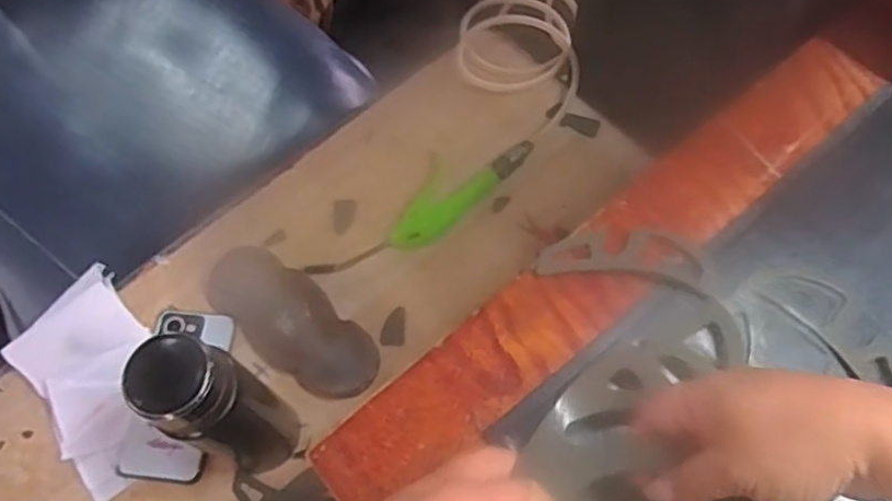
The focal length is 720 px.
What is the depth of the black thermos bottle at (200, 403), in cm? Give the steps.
Opposite edges: (127, 361), (298, 442)
Real span across the line of sight ≈ 15.8 cm
Apparent span = √((298 − 127)² + (442 − 361)²) = 189 px
Distance = focal length × real span / apparent span = 720 × 15.8 / 189 = 60.2 cm
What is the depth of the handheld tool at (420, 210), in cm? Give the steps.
Opposite edges: (300, 270), (532, 142)
Real span across the line of sight ≈ 28.3 cm
Apparent span = √((532 − 300)² + (270 − 142)²) = 265 px
Distance = focal length × real span / apparent span = 720 × 28.3 / 265 = 76.9 cm
